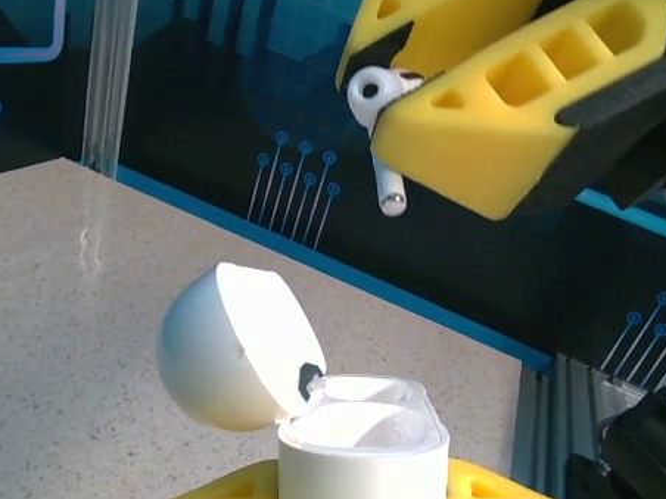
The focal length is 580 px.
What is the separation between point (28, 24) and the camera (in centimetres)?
71.2

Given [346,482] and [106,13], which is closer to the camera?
[346,482]

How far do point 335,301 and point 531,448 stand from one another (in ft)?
0.924

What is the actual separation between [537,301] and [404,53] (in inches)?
26.41

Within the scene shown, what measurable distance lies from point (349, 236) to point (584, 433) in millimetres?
391

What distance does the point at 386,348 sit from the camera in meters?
0.647

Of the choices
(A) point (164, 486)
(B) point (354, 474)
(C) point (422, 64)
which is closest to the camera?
(B) point (354, 474)

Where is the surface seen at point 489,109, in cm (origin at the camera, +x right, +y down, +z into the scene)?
(3.1, -2.8, 11.4)

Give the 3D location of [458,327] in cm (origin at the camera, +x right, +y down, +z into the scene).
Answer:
(16.9, 10.5, 75.9)

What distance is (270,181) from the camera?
0.826 m

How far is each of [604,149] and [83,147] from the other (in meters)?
0.876

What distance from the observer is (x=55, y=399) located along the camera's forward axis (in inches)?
17.69

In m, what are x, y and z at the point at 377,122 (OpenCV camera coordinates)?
(0.009, -0.026, 0.121)

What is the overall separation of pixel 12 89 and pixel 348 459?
2.635 ft

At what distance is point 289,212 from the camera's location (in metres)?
0.831

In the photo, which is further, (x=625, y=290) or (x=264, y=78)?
(x=264, y=78)

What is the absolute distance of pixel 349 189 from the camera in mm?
788

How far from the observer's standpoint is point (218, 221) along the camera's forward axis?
2.752 ft

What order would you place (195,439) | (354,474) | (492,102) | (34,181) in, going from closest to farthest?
(354,474), (492,102), (195,439), (34,181)

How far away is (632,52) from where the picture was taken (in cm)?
11.3

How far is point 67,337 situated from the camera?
51.6 cm

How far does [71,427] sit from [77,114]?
0.553 m

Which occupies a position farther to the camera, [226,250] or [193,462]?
[226,250]
